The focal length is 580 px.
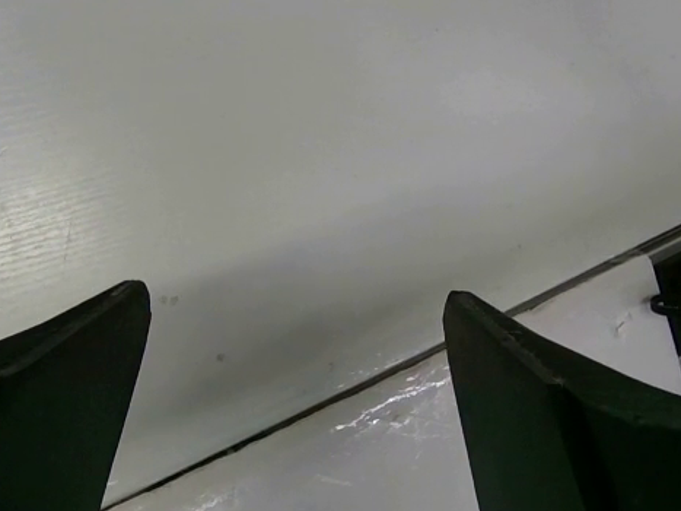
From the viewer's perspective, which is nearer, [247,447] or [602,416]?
[602,416]

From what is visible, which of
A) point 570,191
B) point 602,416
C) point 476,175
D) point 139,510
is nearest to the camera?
point 602,416

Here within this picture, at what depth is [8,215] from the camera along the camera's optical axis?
0.261m

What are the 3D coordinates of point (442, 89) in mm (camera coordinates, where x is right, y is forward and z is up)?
(63, 355, 103)

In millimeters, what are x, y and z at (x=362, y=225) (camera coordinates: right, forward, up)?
(12, 331, 17)

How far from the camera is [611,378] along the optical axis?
89 millimetres

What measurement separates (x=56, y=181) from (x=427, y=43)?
0.230 meters

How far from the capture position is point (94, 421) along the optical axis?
0.114 metres

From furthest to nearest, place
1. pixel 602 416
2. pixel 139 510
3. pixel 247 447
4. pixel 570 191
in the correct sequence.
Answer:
pixel 570 191, pixel 247 447, pixel 139 510, pixel 602 416

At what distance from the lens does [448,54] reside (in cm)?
35.7

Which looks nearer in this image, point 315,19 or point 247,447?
point 247,447

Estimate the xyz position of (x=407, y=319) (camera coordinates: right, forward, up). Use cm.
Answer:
(3.9, 34.0, -3.7)

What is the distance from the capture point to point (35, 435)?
91 mm

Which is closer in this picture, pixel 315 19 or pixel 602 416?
pixel 602 416

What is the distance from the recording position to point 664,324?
1.350 ft

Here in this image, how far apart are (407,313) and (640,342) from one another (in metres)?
0.181

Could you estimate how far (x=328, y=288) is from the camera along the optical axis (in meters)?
0.322

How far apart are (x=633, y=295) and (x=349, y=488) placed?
0.236m

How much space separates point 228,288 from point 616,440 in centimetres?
25.2

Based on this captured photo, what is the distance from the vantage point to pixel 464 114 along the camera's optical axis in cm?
36.0

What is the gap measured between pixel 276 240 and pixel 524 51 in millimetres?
214

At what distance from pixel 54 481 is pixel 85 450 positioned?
1.2 centimetres

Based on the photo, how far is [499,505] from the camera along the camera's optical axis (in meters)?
0.106
